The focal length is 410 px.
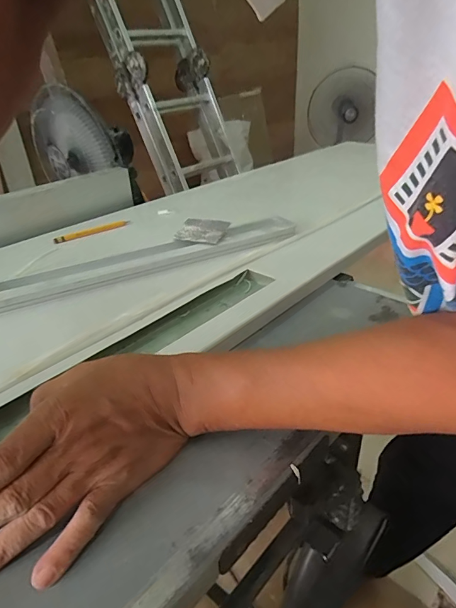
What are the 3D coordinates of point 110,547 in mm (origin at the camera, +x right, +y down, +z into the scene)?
(-69, 144, 243)

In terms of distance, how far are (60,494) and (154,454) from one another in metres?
0.062

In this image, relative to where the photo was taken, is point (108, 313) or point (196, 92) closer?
point (108, 313)

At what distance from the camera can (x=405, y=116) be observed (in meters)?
0.199

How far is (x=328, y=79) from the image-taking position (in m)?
2.398

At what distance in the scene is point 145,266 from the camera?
49.3cm

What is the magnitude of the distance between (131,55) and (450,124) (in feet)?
5.388

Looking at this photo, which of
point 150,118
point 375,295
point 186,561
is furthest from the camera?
point 150,118

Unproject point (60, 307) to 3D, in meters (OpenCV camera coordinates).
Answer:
(-0.181, 0.004, 0.446)

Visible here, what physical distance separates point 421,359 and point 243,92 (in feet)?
8.777

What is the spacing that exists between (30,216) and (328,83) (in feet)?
7.555

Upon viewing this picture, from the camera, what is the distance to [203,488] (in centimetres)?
27.4

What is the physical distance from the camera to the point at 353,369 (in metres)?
0.253

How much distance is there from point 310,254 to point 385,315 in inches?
5.37

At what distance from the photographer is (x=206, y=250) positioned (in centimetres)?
51.5

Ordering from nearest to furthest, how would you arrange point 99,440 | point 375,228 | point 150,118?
point 99,440 < point 375,228 < point 150,118

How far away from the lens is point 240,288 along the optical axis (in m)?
0.491

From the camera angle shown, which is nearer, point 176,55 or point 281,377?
point 281,377

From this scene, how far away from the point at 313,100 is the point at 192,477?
263.7cm

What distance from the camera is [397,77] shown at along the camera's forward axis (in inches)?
7.41

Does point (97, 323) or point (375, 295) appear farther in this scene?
point (375, 295)

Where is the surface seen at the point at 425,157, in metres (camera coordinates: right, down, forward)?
(0.097, -0.072, 0.202)

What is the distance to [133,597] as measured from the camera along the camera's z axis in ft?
0.720
